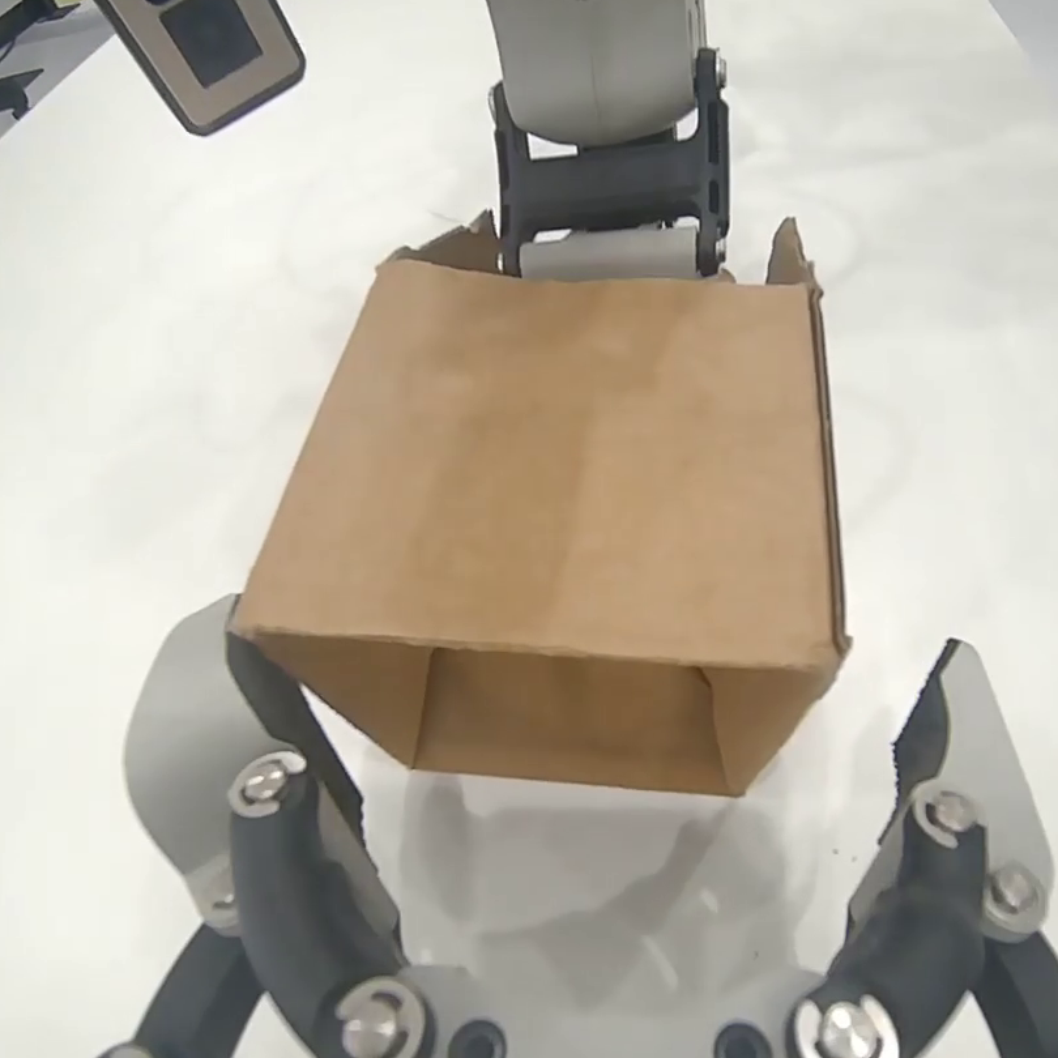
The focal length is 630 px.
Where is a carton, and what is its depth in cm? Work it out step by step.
Location: (562, 487)
Opposite edges: (280, 503), (835, 547)
Size in pixels = √((835 - 280)² + (547 - 503)²) = 557 px
True size ≈ 8.5 cm
Distance from the camera = focal length · true size / size in pixels = 630 · 8.5 / 557 = 9.6 cm
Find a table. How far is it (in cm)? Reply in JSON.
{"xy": [13, 463], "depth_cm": 20.5}
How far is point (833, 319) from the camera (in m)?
0.23
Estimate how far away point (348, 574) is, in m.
0.09
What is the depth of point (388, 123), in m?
0.30
